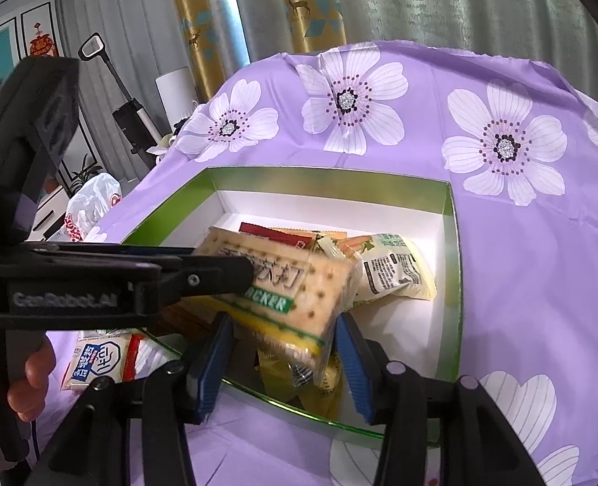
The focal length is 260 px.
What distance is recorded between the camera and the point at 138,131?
1.039 meters

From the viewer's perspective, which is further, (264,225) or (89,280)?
(264,225)

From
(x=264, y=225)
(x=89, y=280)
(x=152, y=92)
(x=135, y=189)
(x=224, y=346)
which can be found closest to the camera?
(x=89, y=280)

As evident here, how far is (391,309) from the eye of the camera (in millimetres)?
191

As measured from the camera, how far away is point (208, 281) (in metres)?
0.105

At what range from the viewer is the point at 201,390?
0.204 feet

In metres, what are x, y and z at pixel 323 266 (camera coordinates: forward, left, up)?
(0.128, -0.012, -0.012)

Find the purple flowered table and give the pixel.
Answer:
[516,273]

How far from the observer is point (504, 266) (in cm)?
19.4

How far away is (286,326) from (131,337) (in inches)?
7.33

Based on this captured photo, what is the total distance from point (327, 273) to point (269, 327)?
0.039 meters

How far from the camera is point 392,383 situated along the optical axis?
6.4cm

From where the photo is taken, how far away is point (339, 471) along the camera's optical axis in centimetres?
10.7

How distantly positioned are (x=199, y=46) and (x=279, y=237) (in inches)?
45.71

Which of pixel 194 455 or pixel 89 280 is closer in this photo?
pixel 89 280

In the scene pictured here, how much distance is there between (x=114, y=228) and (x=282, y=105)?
0.410 metres

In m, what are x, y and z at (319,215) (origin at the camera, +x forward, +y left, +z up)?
(0.274, -0.022, 0.029)

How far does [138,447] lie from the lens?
0.389 feet
